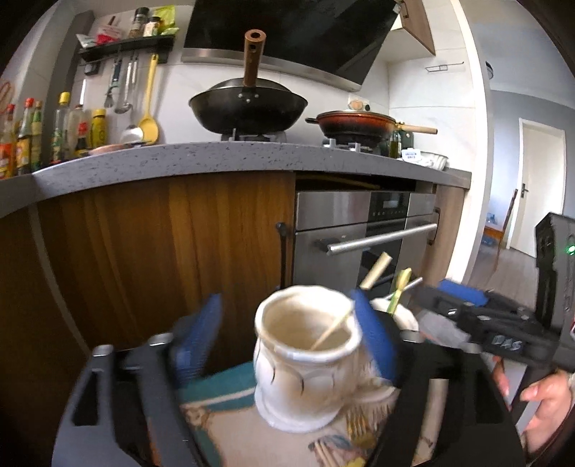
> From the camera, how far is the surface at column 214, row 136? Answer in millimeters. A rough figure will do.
Around 780 mm.
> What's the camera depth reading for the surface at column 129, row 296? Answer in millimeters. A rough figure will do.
The depth is 295 mm.
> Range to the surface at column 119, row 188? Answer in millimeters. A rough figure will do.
Estimated at 243 mm.
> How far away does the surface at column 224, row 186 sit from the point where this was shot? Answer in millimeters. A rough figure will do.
The camera is 325 mm from the surface at column 224, row 186.
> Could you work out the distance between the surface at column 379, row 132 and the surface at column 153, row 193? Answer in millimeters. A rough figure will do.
They're about 741 mm apart.
